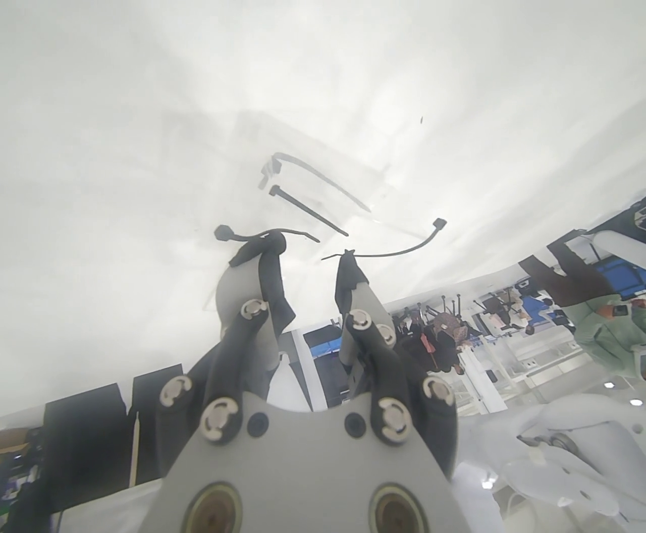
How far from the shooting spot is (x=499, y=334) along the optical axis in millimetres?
4927

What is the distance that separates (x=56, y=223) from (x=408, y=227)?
23.2 cm

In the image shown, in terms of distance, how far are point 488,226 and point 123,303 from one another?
1.198 ft

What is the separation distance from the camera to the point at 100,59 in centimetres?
6.7

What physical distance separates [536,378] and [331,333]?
597.9 cm

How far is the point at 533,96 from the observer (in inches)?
4.93

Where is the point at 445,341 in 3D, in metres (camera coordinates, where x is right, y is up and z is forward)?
(2.092, -1.194, 3.479)

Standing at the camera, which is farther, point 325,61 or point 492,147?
point 492,147

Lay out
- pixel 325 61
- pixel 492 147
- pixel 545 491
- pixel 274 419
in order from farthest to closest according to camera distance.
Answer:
pixel 545 491, pixel 492 147, pixel 325 61, pixel 274 419

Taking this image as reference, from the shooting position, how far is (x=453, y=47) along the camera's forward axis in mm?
93

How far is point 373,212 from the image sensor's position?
0.561 ft

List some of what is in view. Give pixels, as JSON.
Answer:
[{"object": "curved zip tie", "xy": [404, 252]}, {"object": "pale zip tie", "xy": [318, 172]}]

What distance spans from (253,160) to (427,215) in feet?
0.519

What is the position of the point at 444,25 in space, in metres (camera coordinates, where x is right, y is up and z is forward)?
(0.051, 0.091, 0.086)

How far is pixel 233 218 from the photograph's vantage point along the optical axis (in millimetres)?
135

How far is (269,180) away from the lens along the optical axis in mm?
120

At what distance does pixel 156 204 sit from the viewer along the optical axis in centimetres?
11.1

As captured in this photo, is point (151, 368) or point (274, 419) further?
point (151, 368)
